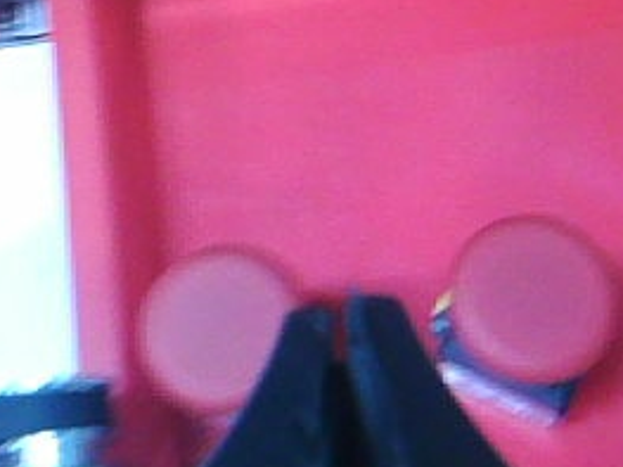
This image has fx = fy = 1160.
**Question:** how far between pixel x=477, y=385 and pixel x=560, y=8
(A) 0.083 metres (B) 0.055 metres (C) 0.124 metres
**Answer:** (C) 0.124 metres

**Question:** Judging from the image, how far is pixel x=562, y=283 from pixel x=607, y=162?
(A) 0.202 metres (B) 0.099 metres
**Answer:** (B) 0.099 metres

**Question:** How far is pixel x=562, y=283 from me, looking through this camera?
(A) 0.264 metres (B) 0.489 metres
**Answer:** (A) 0.264 metres

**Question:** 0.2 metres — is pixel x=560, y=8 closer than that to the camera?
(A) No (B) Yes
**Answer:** (A) No

